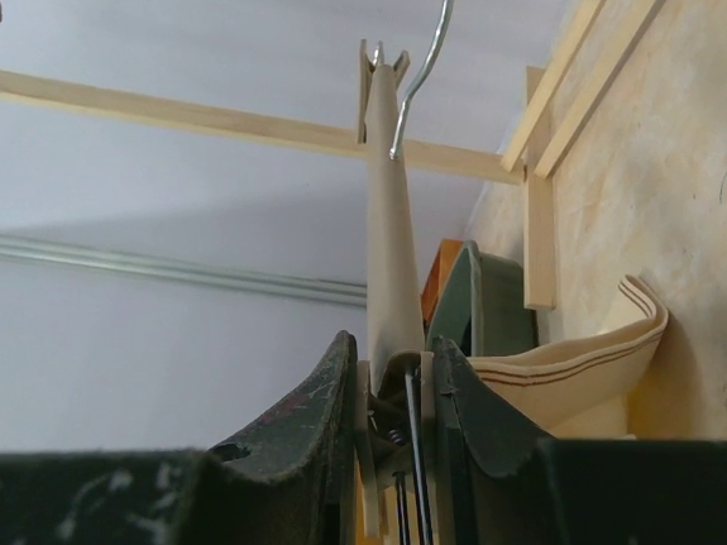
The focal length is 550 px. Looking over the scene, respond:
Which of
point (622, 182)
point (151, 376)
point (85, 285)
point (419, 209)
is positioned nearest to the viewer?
point (622, 182)

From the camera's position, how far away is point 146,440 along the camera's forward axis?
0.89m

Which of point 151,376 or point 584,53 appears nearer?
point 584,53

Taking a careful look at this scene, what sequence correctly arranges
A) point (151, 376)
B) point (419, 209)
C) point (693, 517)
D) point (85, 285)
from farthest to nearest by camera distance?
1. point (85, 285)
2. point (151, 376)
3. point (419, 209)
4. point (693, 517)

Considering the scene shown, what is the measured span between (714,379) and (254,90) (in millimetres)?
606

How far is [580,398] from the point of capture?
0.786 ft

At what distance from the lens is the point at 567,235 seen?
433 mm

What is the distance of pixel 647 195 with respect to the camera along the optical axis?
312 millimetres

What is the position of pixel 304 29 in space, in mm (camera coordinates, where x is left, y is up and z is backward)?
(64, 267, -609)

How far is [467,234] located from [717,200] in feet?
1.98

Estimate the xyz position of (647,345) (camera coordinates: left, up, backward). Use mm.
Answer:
(-141, -36, -257)

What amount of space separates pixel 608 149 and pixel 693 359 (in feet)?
0.60

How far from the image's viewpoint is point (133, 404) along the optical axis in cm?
91.3

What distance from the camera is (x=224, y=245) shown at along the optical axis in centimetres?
97.0

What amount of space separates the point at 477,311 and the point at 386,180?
283mm

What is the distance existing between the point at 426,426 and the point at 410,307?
0.04m

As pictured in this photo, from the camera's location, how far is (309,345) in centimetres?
99.2

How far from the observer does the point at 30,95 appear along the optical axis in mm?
487

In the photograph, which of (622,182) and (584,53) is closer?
(622,182)

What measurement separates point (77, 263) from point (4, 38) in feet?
1.44

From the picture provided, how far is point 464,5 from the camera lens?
0.55m

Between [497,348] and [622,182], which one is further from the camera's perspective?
[497,348]

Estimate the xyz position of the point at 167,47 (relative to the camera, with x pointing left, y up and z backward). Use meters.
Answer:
(0.224, 0.260, -0.652)
